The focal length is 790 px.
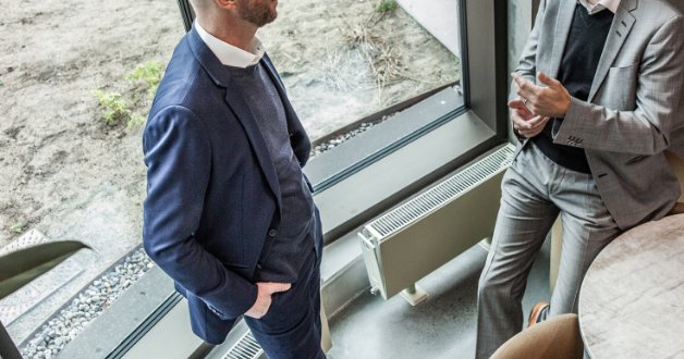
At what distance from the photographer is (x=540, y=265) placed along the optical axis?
330 centimetres

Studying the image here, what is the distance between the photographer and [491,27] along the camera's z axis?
3.24m

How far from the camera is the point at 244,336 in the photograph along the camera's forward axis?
2624 millimetres

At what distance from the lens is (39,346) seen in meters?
2.65

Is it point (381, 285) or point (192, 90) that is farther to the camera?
point (381, 285)

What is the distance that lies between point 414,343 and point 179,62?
1652 mm

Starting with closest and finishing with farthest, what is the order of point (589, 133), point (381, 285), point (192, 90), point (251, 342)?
point (192, 90) < point (589, 133) < point (251, 342) < point (381, 285)

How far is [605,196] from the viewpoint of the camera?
2.38 metres

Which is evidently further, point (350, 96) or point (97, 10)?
point (350, 96)

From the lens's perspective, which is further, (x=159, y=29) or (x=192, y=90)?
(x=159, y=29)

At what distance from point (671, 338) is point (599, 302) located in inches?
8.6

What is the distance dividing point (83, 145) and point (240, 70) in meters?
0.82

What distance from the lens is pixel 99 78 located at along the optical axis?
2.47m

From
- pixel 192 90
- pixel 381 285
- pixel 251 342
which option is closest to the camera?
pixel 192 90

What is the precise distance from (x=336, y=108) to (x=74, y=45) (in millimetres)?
1210

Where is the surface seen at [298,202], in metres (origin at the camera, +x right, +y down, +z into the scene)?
(-0.11, 0.06, 2.12)

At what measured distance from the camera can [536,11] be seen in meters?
3.06

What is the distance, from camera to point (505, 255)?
8.51 feet

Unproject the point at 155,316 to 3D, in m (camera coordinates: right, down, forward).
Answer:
(-0.67, 0.50, 2.95)

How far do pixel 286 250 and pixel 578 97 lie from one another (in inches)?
41.0

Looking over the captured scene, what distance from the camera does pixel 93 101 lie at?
248 cm

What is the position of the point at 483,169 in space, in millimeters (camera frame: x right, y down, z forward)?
(567, -41, 3129)

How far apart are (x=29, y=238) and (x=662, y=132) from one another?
187 centimetres
